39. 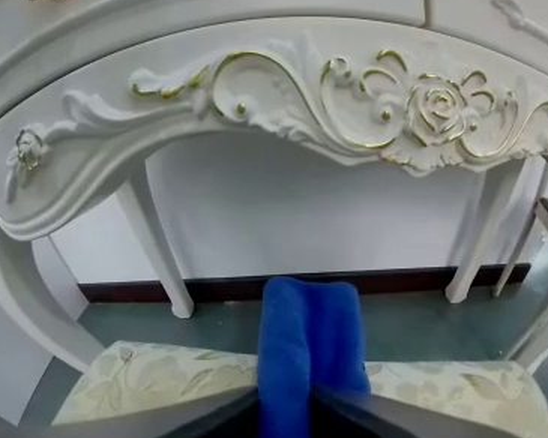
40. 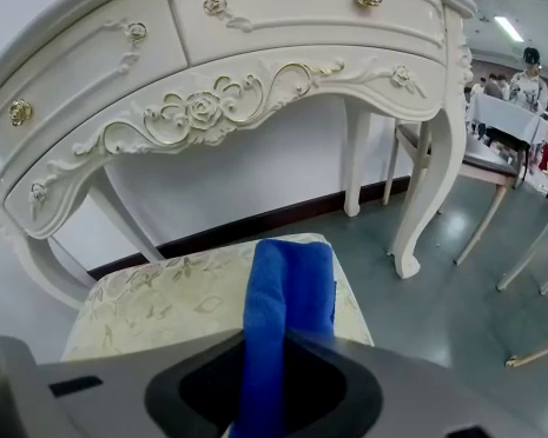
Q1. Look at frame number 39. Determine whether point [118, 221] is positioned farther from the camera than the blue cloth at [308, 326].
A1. yes

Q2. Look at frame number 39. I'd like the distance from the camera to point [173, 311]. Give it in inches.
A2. 26.7 inches

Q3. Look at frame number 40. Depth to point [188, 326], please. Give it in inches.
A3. 4.6 inches

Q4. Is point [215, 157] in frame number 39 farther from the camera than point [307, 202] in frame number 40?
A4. no

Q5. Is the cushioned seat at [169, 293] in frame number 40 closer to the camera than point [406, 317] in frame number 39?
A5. yes

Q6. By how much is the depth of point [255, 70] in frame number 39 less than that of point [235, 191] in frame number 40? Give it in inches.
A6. 23.5 inches

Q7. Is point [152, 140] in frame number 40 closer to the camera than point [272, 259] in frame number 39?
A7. yes

